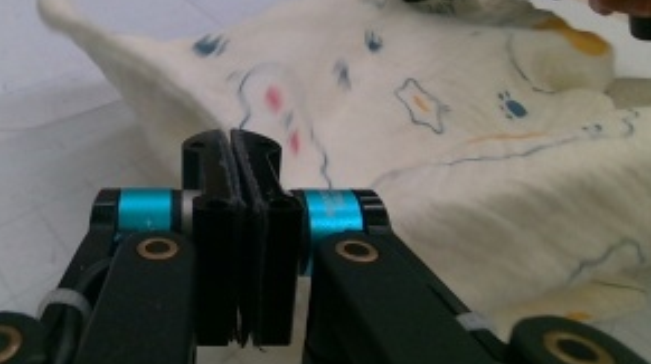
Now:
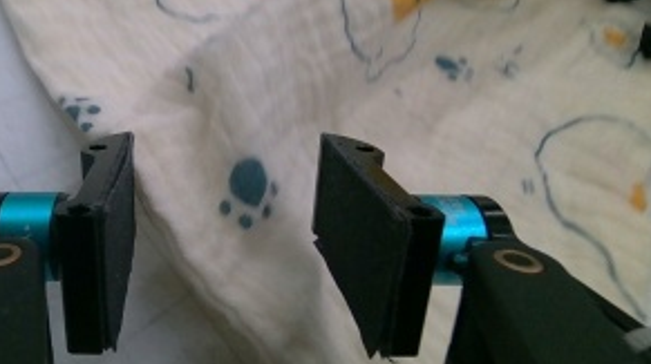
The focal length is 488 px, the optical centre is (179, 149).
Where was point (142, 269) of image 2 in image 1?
out of view
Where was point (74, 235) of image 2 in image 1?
on the gripper
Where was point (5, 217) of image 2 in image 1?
on the gripper
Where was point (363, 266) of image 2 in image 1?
on the gripper
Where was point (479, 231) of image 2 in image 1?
on the gripper
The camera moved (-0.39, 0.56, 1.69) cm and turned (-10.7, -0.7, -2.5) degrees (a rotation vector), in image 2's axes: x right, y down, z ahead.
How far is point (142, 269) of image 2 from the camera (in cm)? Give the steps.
In image 1: out of view, so can't triangulate
Depth by eye ≈ 11.4 cm
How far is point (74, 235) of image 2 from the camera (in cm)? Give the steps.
In image 1: it moves with the camera, so can't triangulate
Depth by eye ≈ 7.0 cm
